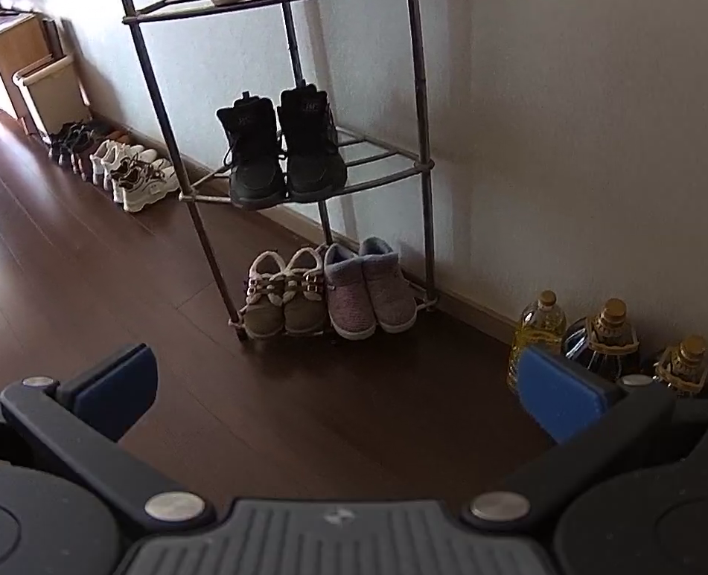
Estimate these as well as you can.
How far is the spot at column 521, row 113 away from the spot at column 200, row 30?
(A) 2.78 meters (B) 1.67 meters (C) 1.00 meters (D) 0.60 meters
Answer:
(C)
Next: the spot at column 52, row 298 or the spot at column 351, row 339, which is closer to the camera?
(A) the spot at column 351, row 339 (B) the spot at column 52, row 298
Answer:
(A)
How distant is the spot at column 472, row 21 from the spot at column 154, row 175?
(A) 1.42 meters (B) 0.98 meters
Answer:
(A)
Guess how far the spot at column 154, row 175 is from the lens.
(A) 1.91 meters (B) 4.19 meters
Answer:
(A)
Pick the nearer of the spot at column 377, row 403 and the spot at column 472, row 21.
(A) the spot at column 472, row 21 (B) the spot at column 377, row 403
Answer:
(A)
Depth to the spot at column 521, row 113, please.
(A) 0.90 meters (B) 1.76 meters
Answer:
(A)
